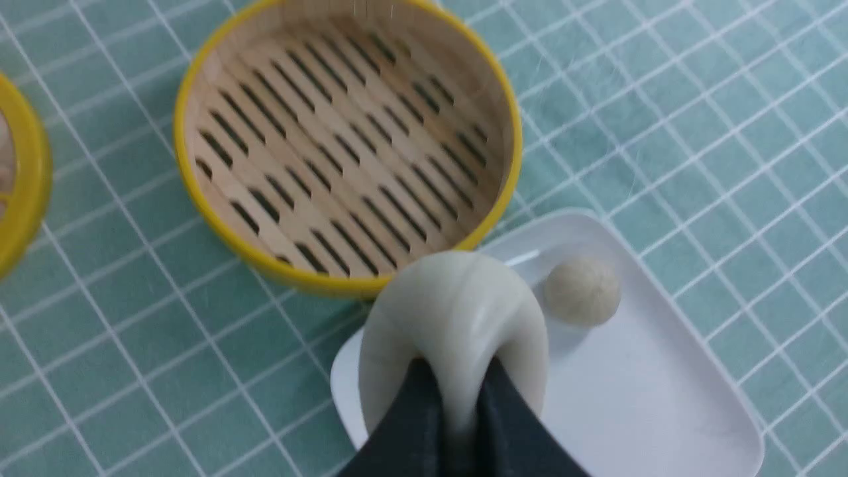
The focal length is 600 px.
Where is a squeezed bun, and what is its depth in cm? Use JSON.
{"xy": [454, 311], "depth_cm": 10.7}
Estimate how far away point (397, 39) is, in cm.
44.8
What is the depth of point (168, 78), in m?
0.444
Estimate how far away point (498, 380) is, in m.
0.104
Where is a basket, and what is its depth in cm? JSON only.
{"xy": [345, 132], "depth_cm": 42.4}
